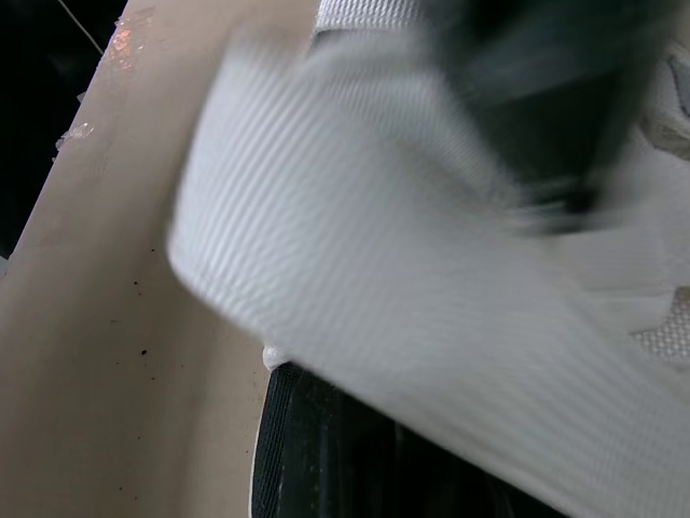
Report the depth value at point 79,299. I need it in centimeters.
Maybe 14.6 centimeters.
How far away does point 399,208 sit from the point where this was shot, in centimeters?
The depth is 7.1 centimeters.
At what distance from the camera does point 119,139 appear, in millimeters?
194 millimeters from the camera.
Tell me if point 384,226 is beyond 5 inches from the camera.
nope
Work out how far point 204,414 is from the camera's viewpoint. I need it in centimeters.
It's about 11.5 centimeters away.
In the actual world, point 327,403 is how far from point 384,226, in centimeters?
Approximately 2.9 centimeters.
